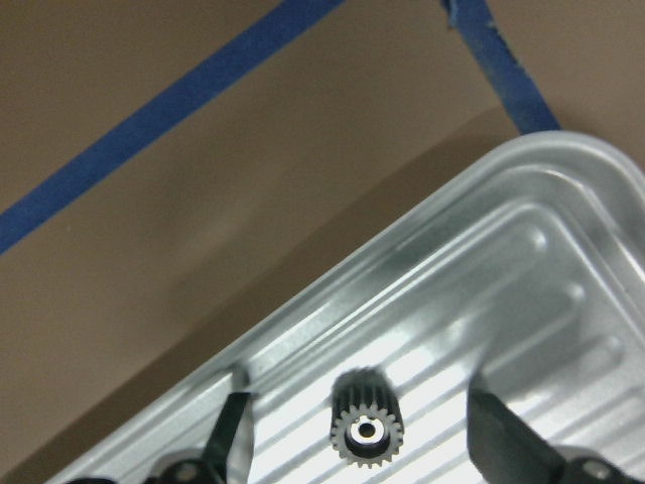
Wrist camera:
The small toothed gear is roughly 0.8 inches across.
